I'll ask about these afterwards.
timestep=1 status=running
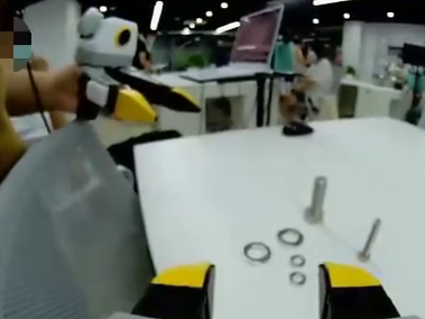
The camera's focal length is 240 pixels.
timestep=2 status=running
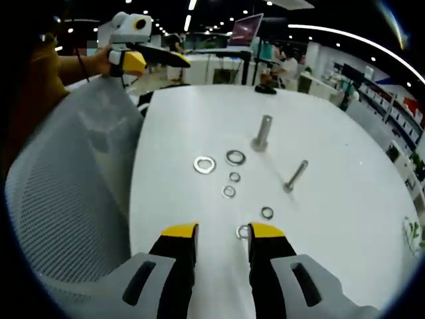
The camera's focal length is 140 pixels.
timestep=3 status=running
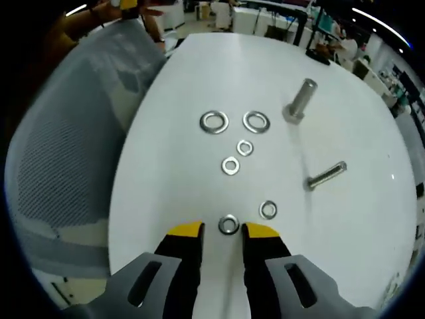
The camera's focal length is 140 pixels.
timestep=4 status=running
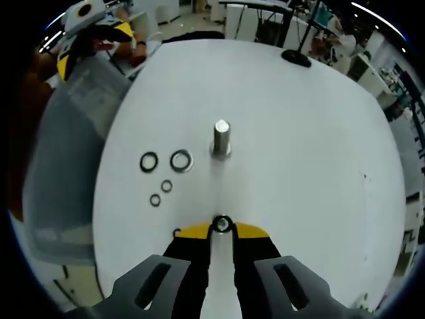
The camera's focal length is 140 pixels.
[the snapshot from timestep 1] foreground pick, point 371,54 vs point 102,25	point 102,25
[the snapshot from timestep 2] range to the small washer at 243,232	15cm
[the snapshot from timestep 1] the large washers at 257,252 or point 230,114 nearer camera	the large washers at 257,252
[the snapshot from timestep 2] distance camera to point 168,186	19cm
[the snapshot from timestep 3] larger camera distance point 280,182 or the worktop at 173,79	the worktop at 173,79
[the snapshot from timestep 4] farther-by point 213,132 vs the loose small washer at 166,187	3cm
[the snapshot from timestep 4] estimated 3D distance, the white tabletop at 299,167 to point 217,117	16cm
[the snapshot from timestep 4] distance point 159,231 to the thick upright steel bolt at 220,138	15cm
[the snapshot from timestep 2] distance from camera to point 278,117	37cm
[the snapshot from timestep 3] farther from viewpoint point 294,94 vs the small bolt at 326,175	point 294,94
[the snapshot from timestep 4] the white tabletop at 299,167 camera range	20cm
